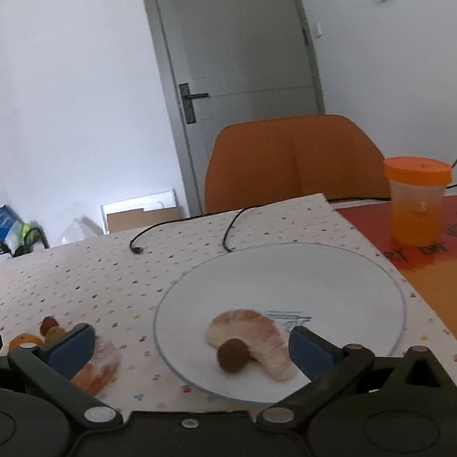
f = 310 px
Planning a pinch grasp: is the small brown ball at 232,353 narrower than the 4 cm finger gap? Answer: yes
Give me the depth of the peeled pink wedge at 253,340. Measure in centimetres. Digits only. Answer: 22.4
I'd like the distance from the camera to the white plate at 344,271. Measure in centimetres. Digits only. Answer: 26.9
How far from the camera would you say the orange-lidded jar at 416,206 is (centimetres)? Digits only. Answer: 30.3
